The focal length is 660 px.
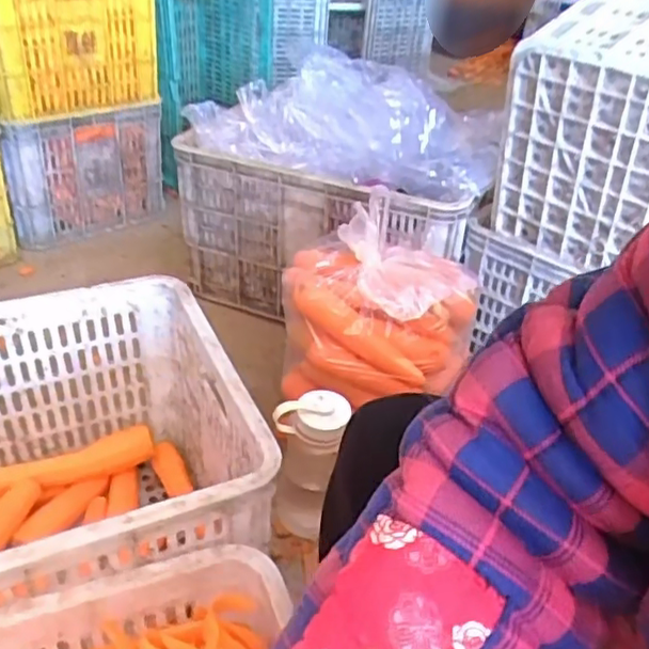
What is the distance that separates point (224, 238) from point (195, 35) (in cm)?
70.9

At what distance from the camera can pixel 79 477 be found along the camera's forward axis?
0.837 metres

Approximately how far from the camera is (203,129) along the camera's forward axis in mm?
1124

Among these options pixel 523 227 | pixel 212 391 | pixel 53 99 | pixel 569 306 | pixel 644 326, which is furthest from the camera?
pixel 53 99

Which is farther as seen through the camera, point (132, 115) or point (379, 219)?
point (132, 115)

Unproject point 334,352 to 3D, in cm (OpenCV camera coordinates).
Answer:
(1.3, 3.6, 83.9)

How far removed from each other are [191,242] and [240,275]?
108 mm

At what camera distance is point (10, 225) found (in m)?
1.284

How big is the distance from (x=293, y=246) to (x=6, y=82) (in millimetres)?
577

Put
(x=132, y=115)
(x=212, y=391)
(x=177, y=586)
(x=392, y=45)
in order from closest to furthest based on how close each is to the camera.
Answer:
1. (x=177, y=586)
2. (x=212, y=391)
3. (x=132, y=115)
4. (x=392, y=45)

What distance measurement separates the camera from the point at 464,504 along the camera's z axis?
254 mm

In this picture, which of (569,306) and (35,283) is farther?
(35,283)

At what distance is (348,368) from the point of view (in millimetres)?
842

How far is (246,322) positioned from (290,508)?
0.477m

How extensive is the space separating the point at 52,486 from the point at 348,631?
26.81 inches

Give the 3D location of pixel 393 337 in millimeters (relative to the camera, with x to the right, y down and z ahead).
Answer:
(87, 17, 835)

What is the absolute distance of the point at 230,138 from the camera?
1107 millimetres

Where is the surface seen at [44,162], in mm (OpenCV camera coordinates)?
(-543, -313, 1284)

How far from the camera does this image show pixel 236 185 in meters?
1.123

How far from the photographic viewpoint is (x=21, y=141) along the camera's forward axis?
122.7 centimetres

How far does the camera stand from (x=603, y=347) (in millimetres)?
234

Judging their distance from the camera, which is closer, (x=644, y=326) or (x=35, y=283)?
(x=644, y=326)

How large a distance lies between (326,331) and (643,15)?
0.588m
